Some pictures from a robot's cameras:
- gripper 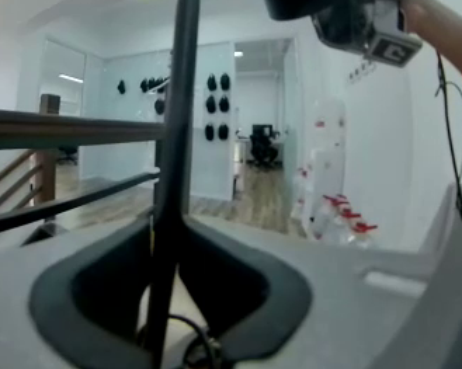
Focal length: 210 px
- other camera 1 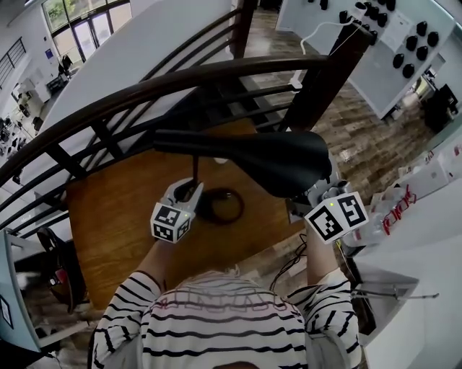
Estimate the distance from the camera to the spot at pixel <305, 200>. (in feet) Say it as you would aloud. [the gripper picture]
Eight feet

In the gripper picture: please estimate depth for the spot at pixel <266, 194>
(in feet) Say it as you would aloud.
Thirteen feet

